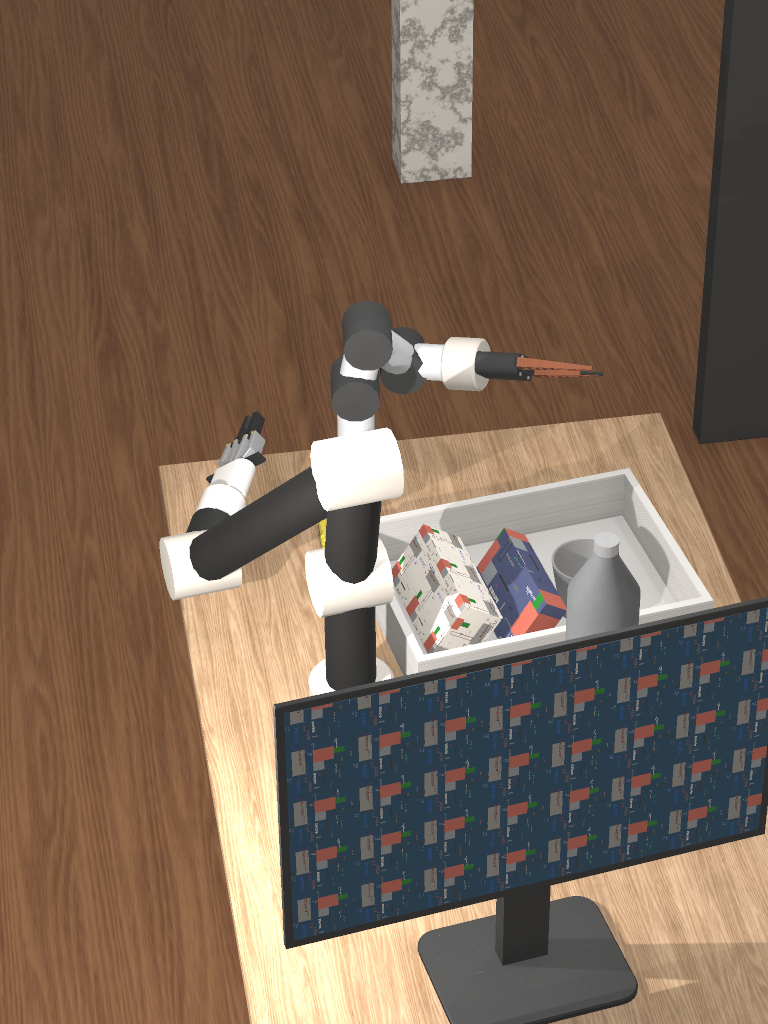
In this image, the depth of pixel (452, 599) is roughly 3.41 meters.
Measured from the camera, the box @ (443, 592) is 3.43 meters away.
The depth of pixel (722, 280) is 4.97 meters.
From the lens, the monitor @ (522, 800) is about 2.87 meters away.
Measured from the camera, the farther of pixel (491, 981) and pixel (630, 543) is pixel (630, 543).
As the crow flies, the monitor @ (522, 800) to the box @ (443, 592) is 0.60 meters.
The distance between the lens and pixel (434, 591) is 3.45 meters.
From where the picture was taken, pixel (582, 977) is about 3.02 meters away.
